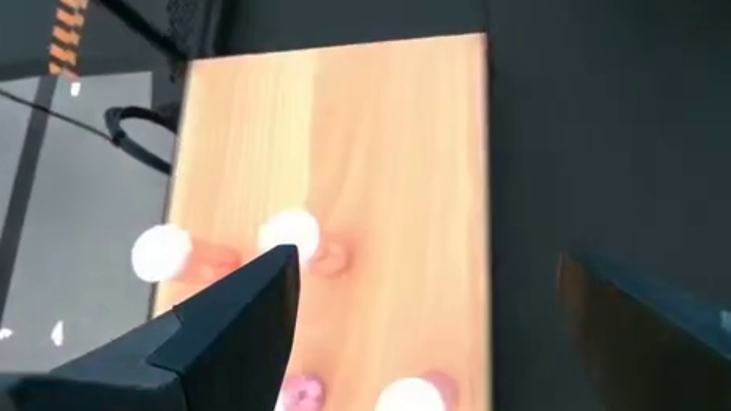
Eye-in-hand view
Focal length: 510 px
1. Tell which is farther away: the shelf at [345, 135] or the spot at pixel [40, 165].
The spot at pixel [40, 165].
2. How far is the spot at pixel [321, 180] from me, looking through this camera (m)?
0.30 metres.
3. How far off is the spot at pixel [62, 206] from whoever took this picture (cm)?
150 centimetres.
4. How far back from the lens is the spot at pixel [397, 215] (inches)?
11 inches.
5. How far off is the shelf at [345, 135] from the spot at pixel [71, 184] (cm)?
147 centimetres.
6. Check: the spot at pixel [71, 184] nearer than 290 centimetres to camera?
Yes.
